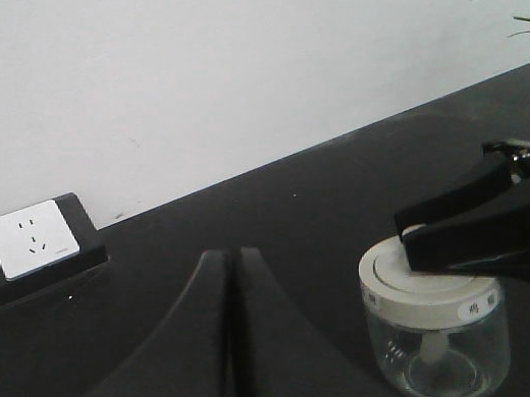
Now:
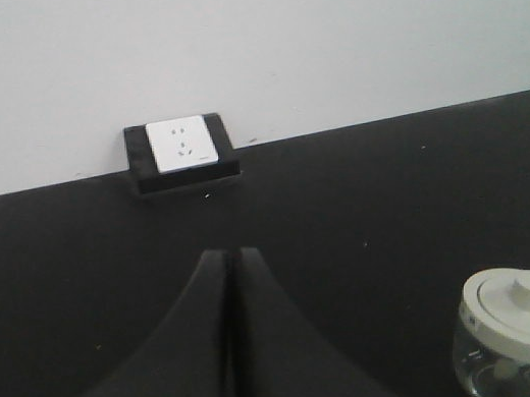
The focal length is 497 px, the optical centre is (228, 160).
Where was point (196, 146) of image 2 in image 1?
[50, 237]
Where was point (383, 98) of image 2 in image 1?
[248, 149]
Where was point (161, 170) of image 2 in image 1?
[9, 276]
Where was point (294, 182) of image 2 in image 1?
[170, 259]
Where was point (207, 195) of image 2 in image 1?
[70, 297]
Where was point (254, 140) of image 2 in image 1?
[120, 216]
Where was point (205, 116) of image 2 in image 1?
[58, 199]
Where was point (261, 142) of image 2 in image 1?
[128, 216]
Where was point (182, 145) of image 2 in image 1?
[34, 239]
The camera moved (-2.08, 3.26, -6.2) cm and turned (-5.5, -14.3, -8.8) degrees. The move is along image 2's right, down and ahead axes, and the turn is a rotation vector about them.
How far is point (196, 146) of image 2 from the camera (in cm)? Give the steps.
Match in image 1: (50, 237)
Lens distortion: small
Without the rotation = (50, 237) rotated by (5.5, 14.3, 8.8) degrees = (176, 169)
Shift in y = 169 - 146 = 23 px
Pixels from centre = 169 - 160 = 9 px
Depth = (focal length · move down - pixels from centre · move ahead) / shift = (497 · 3.26 - 9 · (-6.2)) / 23 = (1620.22 - (-55.8)) / 23 = 1676.02 / 23 = 72.9 cm
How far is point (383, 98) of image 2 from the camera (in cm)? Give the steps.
Match in image 1: (248, 149)
Lens distortion: small
Without the rotation = (248, 149) rotated by (5.5, 14.3, 8.8) degrees = (382, 113)
Shift in y = 113 - 98 = 15 px
Pixels from centre = 113 - 160 = -47 px
Depth = (focal length · move down - pixels from centre · move ahead) / shift = (497 · 3.26 - (-47) · (-6.2)) / 15 = (1620.22 - 291.4) / 15 = 1328.82 / 15 = 88.6 cm
